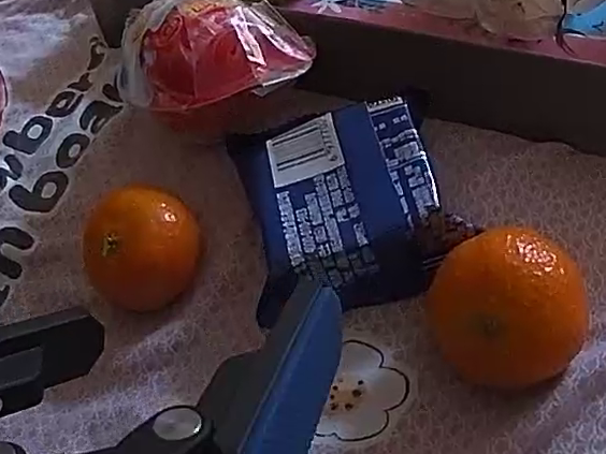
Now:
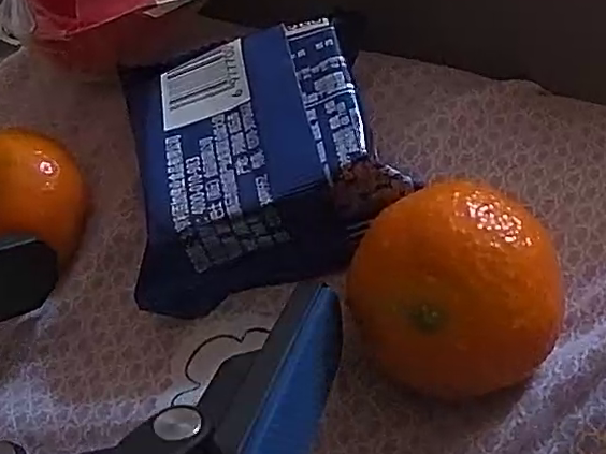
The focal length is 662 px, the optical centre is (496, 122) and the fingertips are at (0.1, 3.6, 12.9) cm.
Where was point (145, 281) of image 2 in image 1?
[265, 305]
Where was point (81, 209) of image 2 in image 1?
[197, 250]
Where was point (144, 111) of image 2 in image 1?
[254, 171]
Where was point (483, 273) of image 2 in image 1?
[529, 294]
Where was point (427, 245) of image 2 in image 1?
[487, 274]
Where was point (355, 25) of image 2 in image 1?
[421, 100]
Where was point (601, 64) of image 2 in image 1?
out of view
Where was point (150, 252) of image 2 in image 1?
[270, 283]
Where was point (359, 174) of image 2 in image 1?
[433, 222]
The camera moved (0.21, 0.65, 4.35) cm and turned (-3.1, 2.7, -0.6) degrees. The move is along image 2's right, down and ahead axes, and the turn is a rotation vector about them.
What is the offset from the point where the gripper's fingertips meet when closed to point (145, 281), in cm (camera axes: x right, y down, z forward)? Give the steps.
Same point in image 1: (265, 305)
Lens distortion: too large to triangulate
Estimated depth ≈ 11.9 cm
Right of the camera ≈ -7.2 cm
Down from the camera ≈ 3.3 cm
From the fingertips = (right, down, depth) - fingertips = (-7.2, 3.3, 11.9) - (0.1, 3.6, 12.9) = (-7.3, -0.3, -1.0) cm
Between the fingers? no
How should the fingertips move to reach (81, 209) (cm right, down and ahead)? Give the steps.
Same point in image 1: (197, 250)
Lens distortion: too large to triangulate
Estimated depth ≈ 13.5 cm
Right of the camera ≈ -10.0 cm
Down from the camera ≈ 2.1 cm
From the fingertips = (right, down, depth) - fingertips = (-10.0, 2.1, 13.5) - (0.1, 3.6, 12.9) = (-10.1, -1.5, 0.6) cm
Between the fingers? no
